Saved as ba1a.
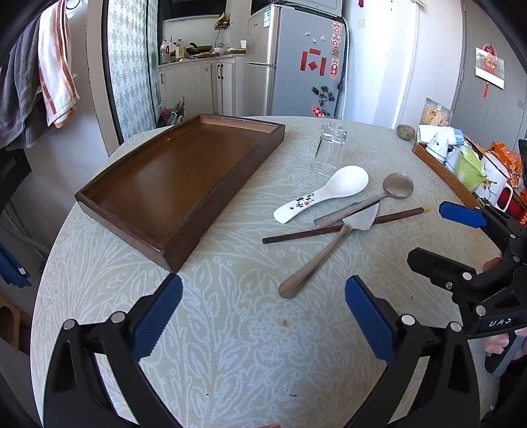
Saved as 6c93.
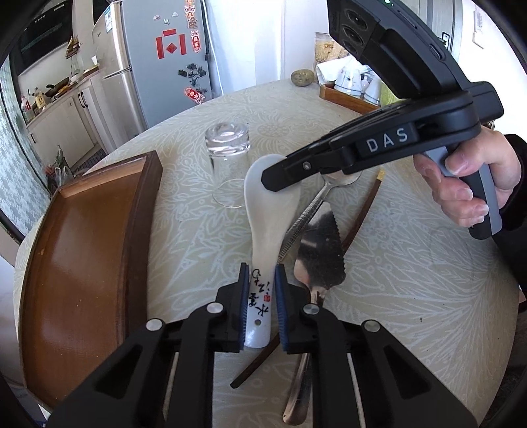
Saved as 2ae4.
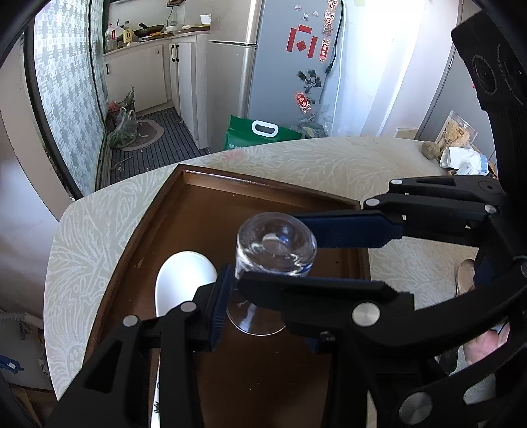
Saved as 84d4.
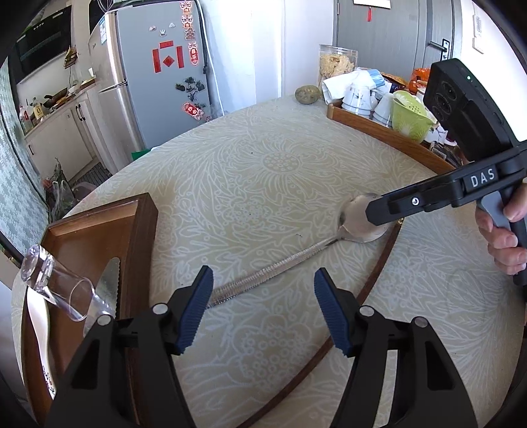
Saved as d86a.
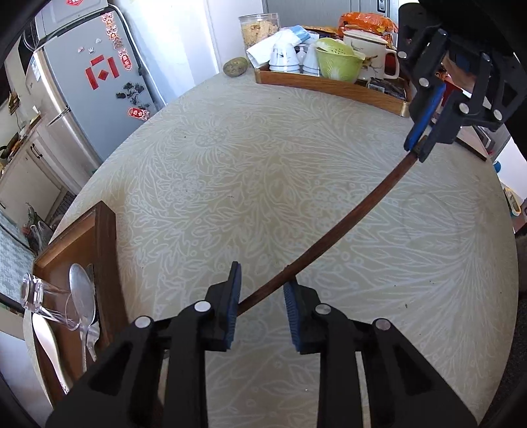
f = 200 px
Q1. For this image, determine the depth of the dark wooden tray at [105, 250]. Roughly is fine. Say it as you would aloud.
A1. Fifteen centimetres

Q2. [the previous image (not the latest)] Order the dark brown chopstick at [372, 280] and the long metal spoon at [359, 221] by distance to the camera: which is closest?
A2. The dark brown chopstick

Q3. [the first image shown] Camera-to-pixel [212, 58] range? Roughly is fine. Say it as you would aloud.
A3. One hundred fifty centimetres

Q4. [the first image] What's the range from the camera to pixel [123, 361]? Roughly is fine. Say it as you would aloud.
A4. Four centimetres

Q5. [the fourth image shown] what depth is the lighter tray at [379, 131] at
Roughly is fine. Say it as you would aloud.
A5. Twenty-nine centimetres

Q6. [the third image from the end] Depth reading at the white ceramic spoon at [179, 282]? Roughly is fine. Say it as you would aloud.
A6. Eleven centimetres

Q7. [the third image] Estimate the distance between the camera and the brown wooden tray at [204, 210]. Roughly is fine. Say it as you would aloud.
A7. Seventeen centimetres

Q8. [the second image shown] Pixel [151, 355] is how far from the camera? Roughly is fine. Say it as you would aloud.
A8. Five centimetres

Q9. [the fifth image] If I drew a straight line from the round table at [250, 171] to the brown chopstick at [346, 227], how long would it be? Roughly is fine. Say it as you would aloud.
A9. Thirteen centimetres

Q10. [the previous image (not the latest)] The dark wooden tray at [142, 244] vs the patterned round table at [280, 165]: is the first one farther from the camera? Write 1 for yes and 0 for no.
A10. 0

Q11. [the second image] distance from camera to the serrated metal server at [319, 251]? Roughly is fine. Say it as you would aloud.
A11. Fourteen centimetres

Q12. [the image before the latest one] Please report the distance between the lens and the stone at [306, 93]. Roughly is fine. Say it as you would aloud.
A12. Thirty-eight centimetres

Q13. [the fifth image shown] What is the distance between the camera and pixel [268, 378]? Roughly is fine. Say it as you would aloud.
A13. Ten centimetres

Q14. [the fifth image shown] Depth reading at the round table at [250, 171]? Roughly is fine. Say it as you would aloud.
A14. Twenty centimetres

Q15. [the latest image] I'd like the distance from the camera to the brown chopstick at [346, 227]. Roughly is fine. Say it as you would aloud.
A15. Ten centimetres

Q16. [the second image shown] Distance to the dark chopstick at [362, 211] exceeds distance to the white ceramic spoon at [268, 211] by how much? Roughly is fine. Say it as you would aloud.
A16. Three centimetres

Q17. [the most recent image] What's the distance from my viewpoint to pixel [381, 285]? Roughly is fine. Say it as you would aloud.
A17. Thirteen centimetres

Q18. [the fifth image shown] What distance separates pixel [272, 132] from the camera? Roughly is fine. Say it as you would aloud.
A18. Twenty-three centimetres

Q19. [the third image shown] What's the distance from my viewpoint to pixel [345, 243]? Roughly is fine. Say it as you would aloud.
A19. Nine centimetres

